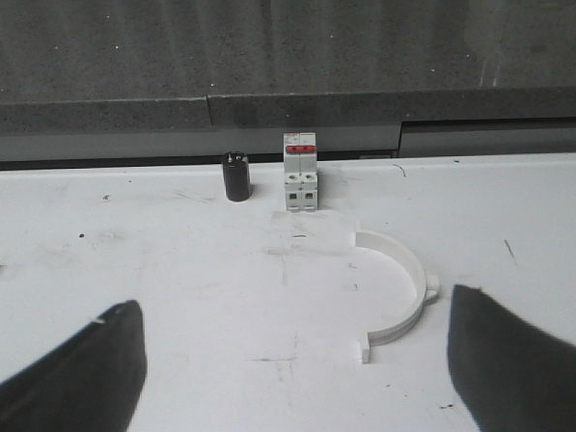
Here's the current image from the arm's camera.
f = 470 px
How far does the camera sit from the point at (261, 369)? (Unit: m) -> 0.387m
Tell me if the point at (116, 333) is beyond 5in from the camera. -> no
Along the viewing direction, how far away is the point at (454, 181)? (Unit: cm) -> 55.4cm
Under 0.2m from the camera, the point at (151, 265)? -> no
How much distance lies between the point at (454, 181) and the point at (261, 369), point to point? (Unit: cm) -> 31.8cm
